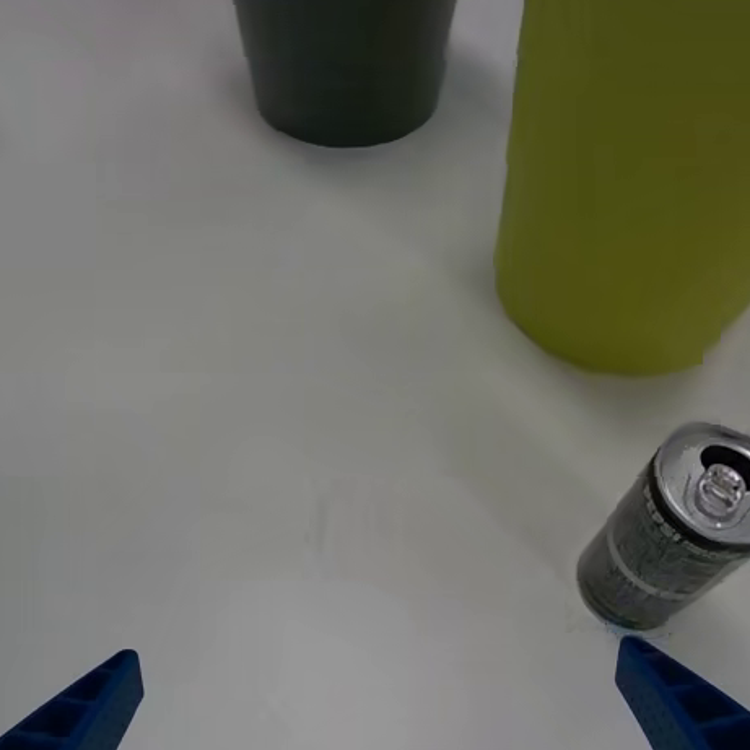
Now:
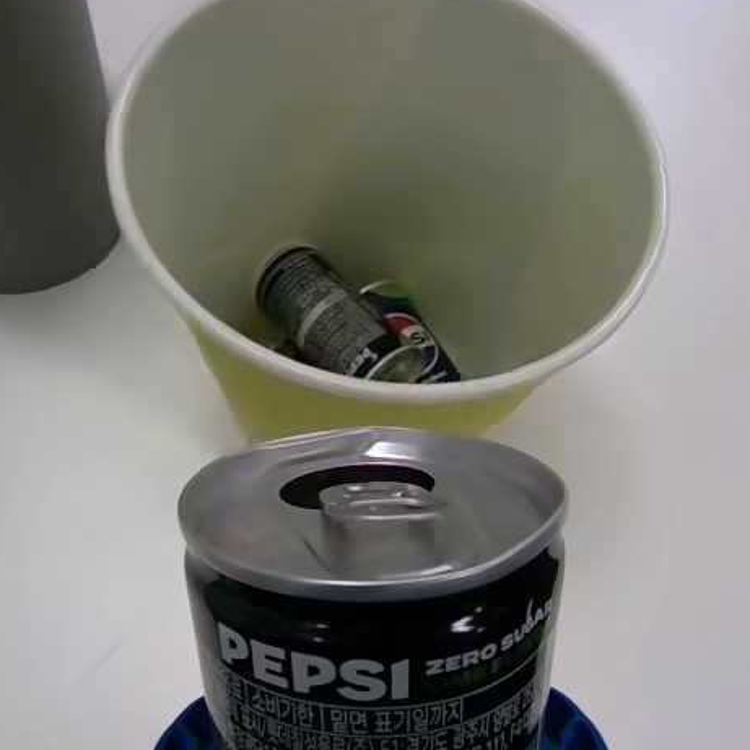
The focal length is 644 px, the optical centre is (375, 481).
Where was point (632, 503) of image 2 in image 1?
out of view
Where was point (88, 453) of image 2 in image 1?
[343, 260]
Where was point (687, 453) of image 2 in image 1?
out of view
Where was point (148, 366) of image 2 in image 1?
[415, 215]
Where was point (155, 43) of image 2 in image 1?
out of view
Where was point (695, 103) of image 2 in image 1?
out of view
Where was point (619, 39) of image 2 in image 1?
out of view
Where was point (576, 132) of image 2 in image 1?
out of view
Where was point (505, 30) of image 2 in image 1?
out of view
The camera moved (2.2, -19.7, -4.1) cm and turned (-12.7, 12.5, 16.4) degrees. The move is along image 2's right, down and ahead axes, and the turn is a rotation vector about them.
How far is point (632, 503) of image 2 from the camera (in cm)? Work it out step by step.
Same point in image 1: out of view, so can't triangulate
Estimated depth ≈ 44.2 cm
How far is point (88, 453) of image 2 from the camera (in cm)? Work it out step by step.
Same point in image 1: (343, 260)
Lens distortion: small
With the camera's turn undone = (343, 260) rotated by (12.7, -12.5, -16.4) degrees = (93, 113)
Parallax in y = 113 - 453 = -340 px
Pixels from centre = 113 - 481 = -368 px
Depth = (focal length × move down - pixels from centre × move ahead) / parallax = (644 × (-19.7) - (-368) × (-4.1)) / (-340) = (-12686.8 - 1508.8) / (-340) = -14195.6 / (-340) = 41.8 cm
